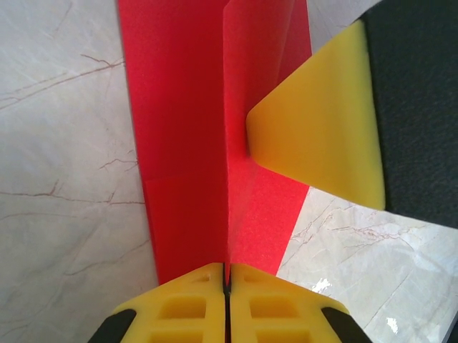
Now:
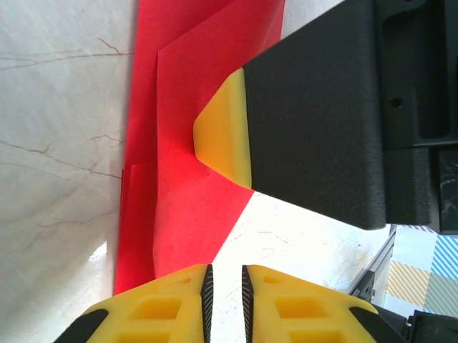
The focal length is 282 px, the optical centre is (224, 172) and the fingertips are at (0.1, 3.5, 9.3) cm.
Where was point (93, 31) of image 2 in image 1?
[74, 48]
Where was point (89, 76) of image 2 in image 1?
[81, 99]
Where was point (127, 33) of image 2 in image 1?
[115, 41]
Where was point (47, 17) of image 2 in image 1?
[19, 47]
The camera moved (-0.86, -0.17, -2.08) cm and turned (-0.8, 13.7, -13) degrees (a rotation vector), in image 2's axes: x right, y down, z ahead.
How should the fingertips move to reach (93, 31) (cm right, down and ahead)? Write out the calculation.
In image 1: (74, 48)
Lens distortion: small
Corrected for the turn = (74, 48) rotated by (0.8, -13.7, 13) degrees = (13, -22)
Disparity in x = 13 - 93 = -80 px
Pixels from centre = 13 - 224 = -211 px
Depth = (focal length * move right - pixels from centre * move ahead) / disparity = (282 * (-0.86) - (-211) * (-2.08)) / (-80) = (-242.52 - 438.88) / (-80) = -681.4 / (-80) = 8.5 cm
Right of the camera = (x - centre x) * depth / focal length = (93 - 224) * 8.5 / 282 = -3.9 cm
Down from the camera = (y - centre y) * depth / focal length = (31 - 172) * 8.5 / 282 = -4.2 cm
Offset = (right, down, depth) - fingertips = (-3.9, -4.2, 8.5) - (0.1, 3.5, 9.3) = (-4.0, -7.7, -0.8) cm
Between the fingers? no
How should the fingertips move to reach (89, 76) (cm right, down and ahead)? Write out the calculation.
In image 1: (81, 99)
Lens distortion: small
Corrected for the turn = (81, 99) rotated by (0.8, -13.7, 13) degrees = (8, 38)
Disparity in x = 8 - 89 = -81 px
Pixels from centre = 8 - 224 = -216 px
Depth = (focal length * move right - pixels from centre * move ahead) / disparity = (282 * (-0.86) - (-216) * (-2.08)) / (-81) = (-242.52 - 449.28) / (-81) = -691.8 / (-81) = 8.5 cm
Right of the camera = (x - centre x) * depth / focal length = (89 - 224) * 8.5 / 282 = -4.1 cm
Down from the camera = (y - centre y) * depth / focal length = (76 - 172) * 8.5 / 282 = -2.9 cm
Offset = (right, down, depth) - fingertips = (-4.1, -2.9, 8.5) - (0.1, 3.5, 9.3) = (-4.2, -6.4, -0.8) cm
Between the fingers? no
